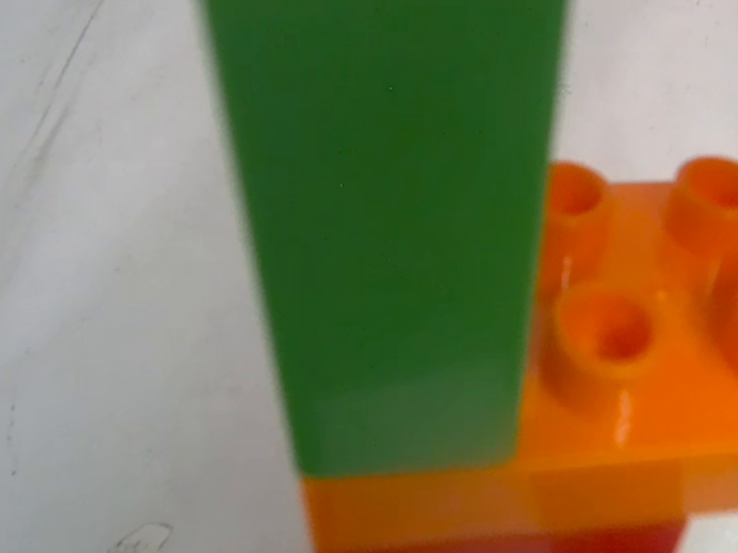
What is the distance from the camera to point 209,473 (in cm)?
14.5

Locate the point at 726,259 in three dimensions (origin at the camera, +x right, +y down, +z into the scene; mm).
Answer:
(35, -1, 62)

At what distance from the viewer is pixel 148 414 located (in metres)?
0.152

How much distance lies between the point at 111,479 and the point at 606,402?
0.117 meters

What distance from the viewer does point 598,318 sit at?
0.057 m

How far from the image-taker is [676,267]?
0.062 metres

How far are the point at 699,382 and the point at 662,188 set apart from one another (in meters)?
0.022

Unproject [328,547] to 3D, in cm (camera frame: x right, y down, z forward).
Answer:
(-0.3, 2.2, 6.4)

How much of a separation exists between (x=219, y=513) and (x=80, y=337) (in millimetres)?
48

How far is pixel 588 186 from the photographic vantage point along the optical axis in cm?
6.5

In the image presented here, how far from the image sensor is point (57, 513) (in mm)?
145

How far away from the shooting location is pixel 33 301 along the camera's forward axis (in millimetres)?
166

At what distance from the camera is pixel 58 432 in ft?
0.499

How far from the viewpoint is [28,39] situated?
20.3 centimetres

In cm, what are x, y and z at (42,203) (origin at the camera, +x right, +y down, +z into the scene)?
(-7.5, -1.7, 17.7)
